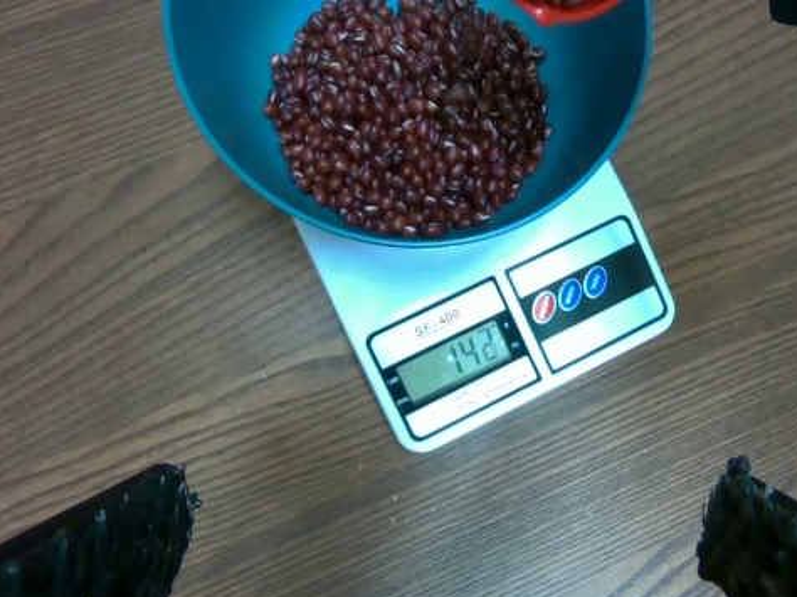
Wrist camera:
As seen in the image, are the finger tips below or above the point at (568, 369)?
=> below
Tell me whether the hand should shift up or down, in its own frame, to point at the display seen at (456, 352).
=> down
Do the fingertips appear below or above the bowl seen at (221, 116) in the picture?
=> below
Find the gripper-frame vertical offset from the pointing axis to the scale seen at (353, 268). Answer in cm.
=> 2.5 cm down
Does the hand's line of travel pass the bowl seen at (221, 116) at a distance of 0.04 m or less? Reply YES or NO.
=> NO
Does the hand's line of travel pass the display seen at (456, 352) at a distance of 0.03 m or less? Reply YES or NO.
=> NO
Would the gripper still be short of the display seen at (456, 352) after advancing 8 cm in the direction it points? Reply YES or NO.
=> YES
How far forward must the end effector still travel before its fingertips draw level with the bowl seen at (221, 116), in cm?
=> 13.3 cm
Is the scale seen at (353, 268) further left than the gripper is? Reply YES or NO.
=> YES
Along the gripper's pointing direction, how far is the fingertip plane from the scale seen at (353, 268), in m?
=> 0.165 m
